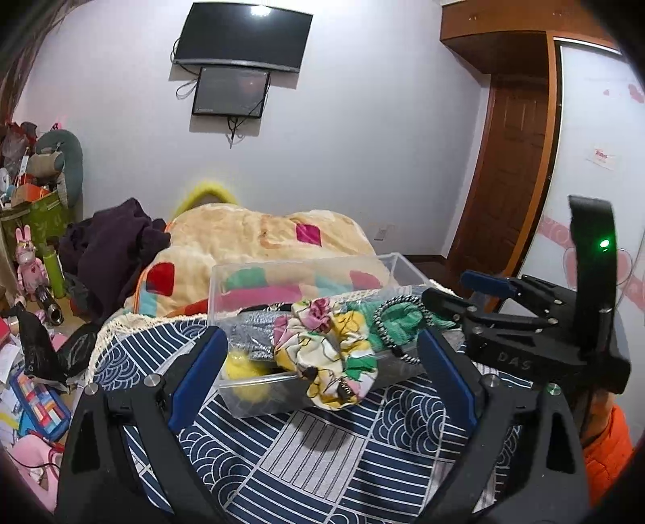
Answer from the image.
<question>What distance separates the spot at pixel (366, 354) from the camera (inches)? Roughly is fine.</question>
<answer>approx. 6 inches</answer>
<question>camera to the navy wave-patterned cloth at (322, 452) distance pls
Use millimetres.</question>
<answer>approx. 169 millimetres</answer>
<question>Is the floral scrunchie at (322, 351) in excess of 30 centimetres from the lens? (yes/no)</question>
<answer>no</answer>
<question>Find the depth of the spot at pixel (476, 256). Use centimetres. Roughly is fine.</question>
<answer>approx. 196 centimetres</answer>
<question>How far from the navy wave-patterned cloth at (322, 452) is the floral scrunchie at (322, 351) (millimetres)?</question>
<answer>approx. 105 millimetres</answer>
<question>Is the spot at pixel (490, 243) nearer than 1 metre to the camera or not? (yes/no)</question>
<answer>no</answer>
